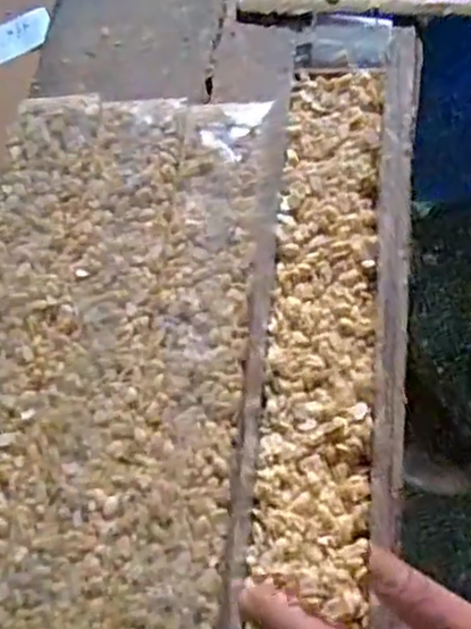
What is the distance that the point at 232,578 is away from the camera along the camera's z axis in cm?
37.7

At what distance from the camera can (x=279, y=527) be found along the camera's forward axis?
38.1 cm

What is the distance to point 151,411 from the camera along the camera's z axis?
42.2 centimetres

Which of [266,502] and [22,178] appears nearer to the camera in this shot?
[266,502]

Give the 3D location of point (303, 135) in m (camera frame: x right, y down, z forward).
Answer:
(0.046, -0.122, 0.485)

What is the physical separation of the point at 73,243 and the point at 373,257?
199mm

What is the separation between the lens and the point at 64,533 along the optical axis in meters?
0.398

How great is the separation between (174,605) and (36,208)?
0.273 meters

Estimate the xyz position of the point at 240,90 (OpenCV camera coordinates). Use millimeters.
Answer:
(3, -172, 547)

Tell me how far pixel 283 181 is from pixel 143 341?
141 millimetres

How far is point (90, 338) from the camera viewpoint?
44.4 centimetres

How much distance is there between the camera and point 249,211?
469mm

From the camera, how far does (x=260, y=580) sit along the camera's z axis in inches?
14.67

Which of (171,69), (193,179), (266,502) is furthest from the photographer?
(171,69)

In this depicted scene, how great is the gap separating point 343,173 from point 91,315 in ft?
0.620

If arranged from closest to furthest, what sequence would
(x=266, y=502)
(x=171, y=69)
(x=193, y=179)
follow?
(x=266, y=502) < (x=193, y=179) < (x=171, y=69)

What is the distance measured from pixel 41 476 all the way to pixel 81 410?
44 millimetres

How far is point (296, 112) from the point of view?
0.494 meters

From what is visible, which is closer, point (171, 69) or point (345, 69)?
point (345, 69)

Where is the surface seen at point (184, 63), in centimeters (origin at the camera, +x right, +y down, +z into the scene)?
(-4.2, -20.4, 58.0)

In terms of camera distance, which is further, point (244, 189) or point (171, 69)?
point (171, 69)

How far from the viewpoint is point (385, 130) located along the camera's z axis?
48.1cm

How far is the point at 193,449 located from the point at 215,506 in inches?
1.38
